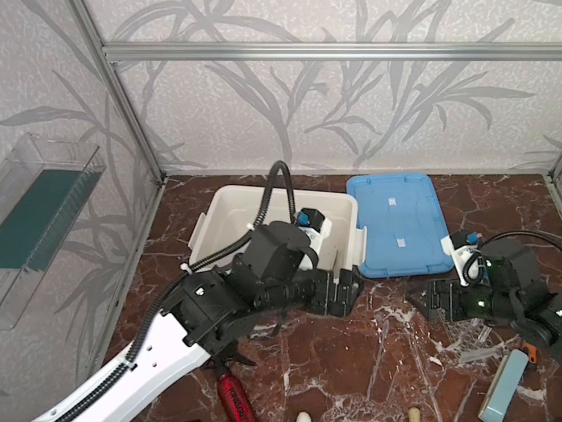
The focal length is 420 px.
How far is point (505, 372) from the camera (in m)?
0.814
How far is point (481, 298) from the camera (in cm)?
64.5
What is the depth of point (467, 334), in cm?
91.7
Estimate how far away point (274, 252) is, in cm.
47.6
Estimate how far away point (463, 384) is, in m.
0.855
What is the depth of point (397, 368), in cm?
87.5
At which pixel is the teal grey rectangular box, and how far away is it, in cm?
(493, 409), 78.0 cm
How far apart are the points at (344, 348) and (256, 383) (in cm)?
19.4
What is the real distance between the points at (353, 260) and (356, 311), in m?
0.169
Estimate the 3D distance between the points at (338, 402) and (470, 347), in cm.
29.5
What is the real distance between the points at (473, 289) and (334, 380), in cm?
36.7
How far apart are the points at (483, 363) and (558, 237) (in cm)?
42.4
